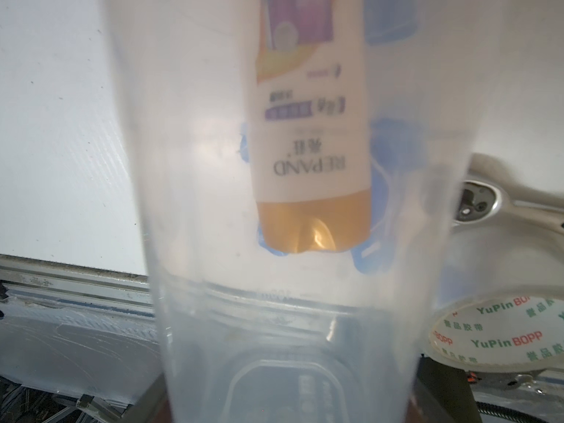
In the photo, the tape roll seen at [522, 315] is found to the right of the gripper.
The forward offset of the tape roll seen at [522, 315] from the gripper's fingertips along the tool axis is 2.5 in.
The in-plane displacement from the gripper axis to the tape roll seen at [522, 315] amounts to 6.5 in right and 1.8 in down.
